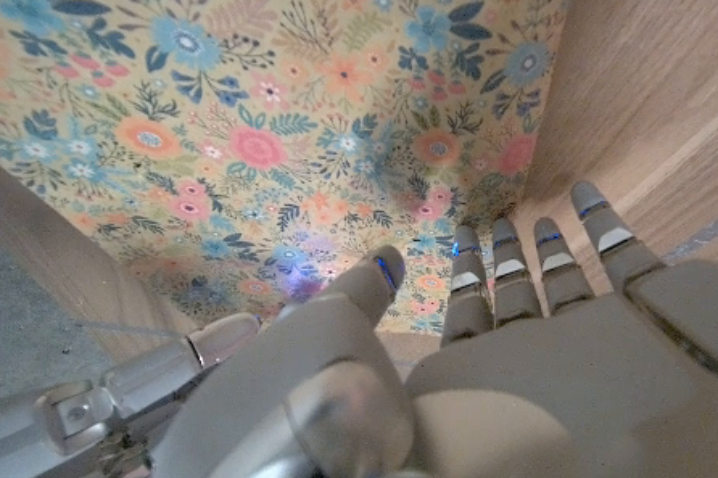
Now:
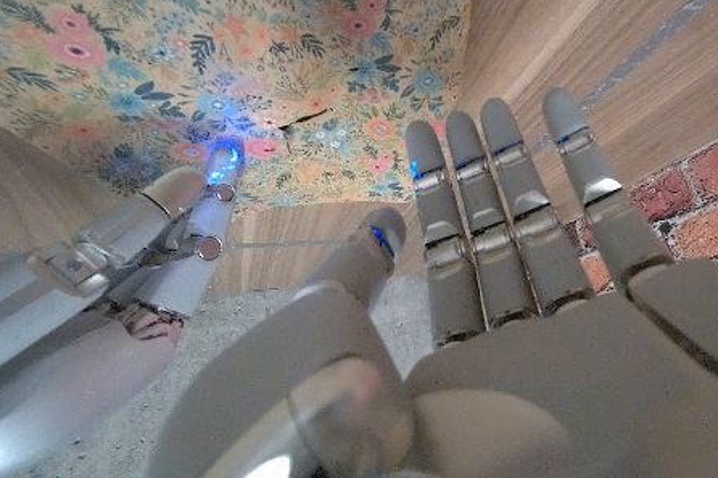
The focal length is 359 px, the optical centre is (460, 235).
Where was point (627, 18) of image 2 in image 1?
[712, 184]
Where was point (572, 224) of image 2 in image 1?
hidden
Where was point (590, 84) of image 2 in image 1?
[669, 243]
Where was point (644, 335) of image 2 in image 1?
on the gripper
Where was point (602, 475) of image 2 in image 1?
on the gripper
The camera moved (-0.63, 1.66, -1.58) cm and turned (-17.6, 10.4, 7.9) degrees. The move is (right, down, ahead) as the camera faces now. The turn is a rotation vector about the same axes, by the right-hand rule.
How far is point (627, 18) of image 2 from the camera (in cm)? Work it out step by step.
In image 1: (712, 184)
Lens distortion: small, but non-square pixels can throw off triangulation
Estimated depth: about 23.7 cm
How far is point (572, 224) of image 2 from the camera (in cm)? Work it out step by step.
In image 1: hidden, so can't triangulate
Estimated depth: about 66.1 cm
